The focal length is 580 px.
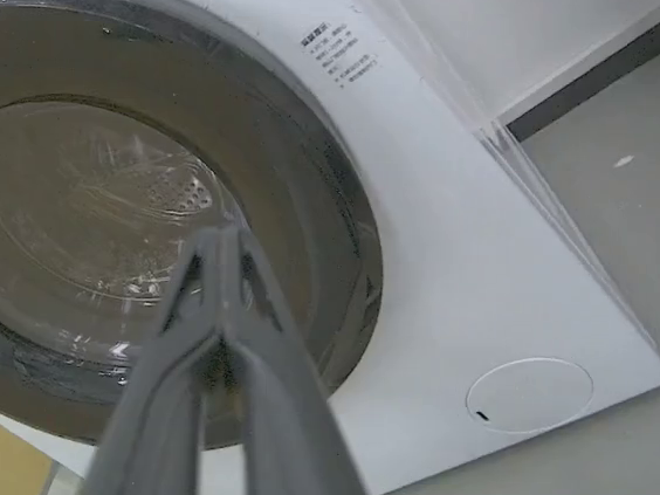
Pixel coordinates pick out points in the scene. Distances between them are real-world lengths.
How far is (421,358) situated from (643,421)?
223 mm

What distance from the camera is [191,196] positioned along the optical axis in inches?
19.96

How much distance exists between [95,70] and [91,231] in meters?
0.22

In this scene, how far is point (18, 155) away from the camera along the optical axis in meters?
0.46

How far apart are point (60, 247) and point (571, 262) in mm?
461

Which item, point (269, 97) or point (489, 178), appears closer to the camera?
point (269, 97)

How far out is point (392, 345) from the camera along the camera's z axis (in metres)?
0.56

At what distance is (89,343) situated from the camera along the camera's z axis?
0.59m

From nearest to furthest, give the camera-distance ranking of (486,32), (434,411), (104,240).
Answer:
1. (104,240)
2. (434,411)
3. (486,32)

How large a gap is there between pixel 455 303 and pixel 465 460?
0.786 ft

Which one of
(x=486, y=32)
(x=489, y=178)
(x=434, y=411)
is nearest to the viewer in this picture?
(x=489, y=178)

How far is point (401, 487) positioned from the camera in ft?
2.39

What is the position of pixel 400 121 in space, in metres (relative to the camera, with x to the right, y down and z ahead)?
(0.049, -0.090, 0.420)

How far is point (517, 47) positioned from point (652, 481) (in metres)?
0.61

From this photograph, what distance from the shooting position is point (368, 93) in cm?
40.6

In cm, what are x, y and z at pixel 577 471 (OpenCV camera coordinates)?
(23.7, 21.7, 62.4)

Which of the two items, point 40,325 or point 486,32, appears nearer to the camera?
point 40,325

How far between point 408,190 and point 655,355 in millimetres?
289

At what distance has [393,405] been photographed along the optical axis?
0.62 m

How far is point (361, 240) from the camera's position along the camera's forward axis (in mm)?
437

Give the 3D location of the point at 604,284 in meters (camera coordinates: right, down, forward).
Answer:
(0.221, 0.029, 0.522)

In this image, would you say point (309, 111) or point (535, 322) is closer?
point (309, 111)

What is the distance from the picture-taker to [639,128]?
0.87 meters
